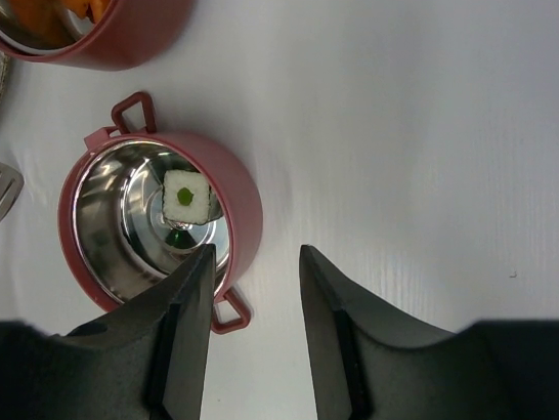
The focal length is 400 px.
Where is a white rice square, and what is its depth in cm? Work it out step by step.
Location: (194, 213)
Endpoints: (186, 171), (186, 222)
Apparent size = 222 - 171 = 51 px
Actual size ≈ 4.0 cm
Depth = focal length * actual size / apparent size = 400 * 4.0 / 51 = 31.4 cm
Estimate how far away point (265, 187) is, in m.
0.32
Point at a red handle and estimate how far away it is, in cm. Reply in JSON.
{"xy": [221, 328], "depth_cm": 35.4}
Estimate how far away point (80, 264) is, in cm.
31.3
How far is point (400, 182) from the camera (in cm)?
28.9
